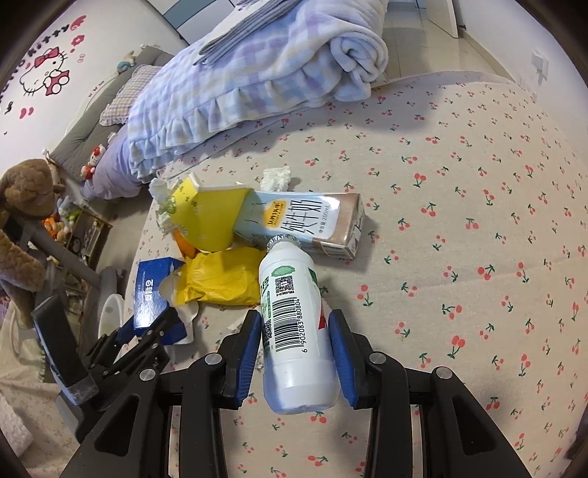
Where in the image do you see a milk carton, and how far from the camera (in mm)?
(305, 224), 186 mm

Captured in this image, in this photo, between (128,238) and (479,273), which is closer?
(479,273)

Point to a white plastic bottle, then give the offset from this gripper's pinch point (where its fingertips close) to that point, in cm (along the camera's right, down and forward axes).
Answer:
(294, 327), offset (-0.2, -0.3, -2.4)

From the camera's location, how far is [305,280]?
0.400ft

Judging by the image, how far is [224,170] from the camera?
32.4 centimetres

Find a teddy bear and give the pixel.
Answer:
(26, 191)

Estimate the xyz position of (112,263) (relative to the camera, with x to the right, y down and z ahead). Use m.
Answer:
(-1.185, 0.030, 1.111)

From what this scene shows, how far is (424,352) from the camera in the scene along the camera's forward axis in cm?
14.4

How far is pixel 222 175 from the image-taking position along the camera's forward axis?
1.056 feet

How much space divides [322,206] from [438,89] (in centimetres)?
28.3

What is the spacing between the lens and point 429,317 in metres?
0.152

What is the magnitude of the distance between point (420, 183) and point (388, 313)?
0.424ft

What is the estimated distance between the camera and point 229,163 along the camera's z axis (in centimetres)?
32.5

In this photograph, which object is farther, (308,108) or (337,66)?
(308,108)

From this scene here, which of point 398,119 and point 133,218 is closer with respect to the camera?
point 398,119

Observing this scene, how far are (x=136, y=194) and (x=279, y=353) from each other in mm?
1307

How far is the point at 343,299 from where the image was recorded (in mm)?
187

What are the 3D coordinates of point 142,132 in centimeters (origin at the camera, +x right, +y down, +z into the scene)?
(-36.5, -30.0, 38.1)

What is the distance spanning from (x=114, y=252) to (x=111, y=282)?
440mm

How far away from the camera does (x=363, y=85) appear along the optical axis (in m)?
0.202
